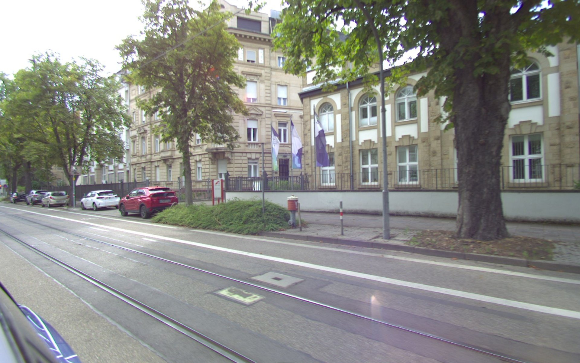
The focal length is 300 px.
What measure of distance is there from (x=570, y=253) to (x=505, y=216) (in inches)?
46.6

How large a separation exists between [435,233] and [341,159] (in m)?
13.1

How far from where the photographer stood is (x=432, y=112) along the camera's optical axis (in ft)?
54.5

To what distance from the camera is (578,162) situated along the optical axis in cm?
1287

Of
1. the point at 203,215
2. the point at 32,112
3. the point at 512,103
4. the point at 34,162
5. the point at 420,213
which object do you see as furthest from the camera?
the point at 34,162

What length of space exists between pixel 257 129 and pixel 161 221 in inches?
712

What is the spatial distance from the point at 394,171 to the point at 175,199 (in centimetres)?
1279

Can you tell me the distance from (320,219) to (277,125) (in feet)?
67.2

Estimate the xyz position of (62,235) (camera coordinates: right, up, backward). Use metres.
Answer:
(-7.79, -1.86, -10.51)

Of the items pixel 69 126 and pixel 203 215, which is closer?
pixel 203 215

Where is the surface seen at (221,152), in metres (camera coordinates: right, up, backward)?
(-6.03, 2.60, -28.55)

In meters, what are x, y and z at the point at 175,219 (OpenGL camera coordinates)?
(-4.97, -1.70, -13.58)

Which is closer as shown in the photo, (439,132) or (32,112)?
(439,132)

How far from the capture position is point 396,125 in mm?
18021

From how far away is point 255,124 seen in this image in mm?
30600

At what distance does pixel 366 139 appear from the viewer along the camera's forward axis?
1931 cm

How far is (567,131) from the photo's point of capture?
13.1 meters

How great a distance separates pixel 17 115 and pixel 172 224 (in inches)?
729

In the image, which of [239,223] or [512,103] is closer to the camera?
[512,103]

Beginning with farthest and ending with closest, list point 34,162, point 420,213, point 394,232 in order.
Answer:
point 34,162 → point 420,213 → point 394,232

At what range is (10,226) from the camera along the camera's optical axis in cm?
1395

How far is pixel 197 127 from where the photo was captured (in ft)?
46.6

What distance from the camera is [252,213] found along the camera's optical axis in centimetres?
1078
